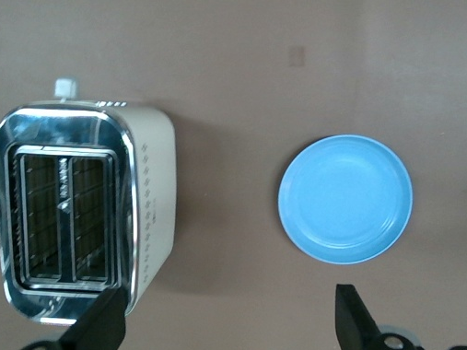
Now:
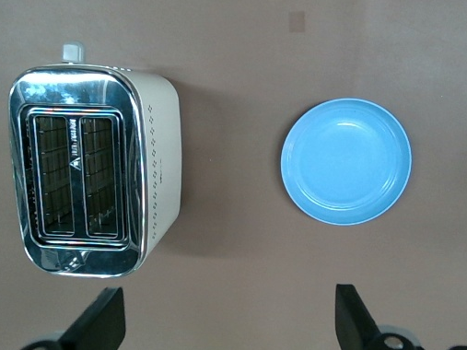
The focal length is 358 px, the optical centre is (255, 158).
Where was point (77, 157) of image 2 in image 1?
[67, 199]
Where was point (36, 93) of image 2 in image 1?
[25, 131]
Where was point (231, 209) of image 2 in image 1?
[226, 245]
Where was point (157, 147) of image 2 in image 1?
[151, 187]
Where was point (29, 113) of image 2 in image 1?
[17, 152]
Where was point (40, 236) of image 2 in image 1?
[23, 280]
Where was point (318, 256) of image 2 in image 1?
[316, 295]
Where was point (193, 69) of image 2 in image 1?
[190, 102]
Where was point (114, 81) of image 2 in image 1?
[108, 121]
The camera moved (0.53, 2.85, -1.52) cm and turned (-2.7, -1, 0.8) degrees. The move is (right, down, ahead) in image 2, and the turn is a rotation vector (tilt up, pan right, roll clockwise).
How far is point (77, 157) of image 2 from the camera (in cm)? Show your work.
Same point in image 1: (67, 199)
Lens distortion: small
Without the rotation = (67, 199) rotated by (2.7, 1, -0.8) degrees = (76, 184)
Shift in y = 184 - 157 = 27 px
Pixels from centre = 184 - 158 = 26 px
Depth = (focal length · move down - pixels from centre · move ahead) / shift = (358 · 2.85 - 26 · (-1.52)) / 27 = (1020.3 - (-39.52)) / 27 = 1059.82 / 27 = 39.3 cm
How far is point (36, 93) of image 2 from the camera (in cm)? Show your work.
Same point in image 1: (25, 131)
Lens distortion: small
Without the rotation = (25, 131) rotated by (2.7, 1, -0.8) degrees = (32, 118)
Shift in y = 118 - 93 = 25 px
Pixels from centre = 118 - 158 = -40 px
Depth = (focal length · move down - pixels from centre · move ahead) / shift = (358 · 2.85 - (-40) · (-1.52)) / 25 = (1020.3 - 60.8) / 25 = 959.5 / 25 = 38.4 cm
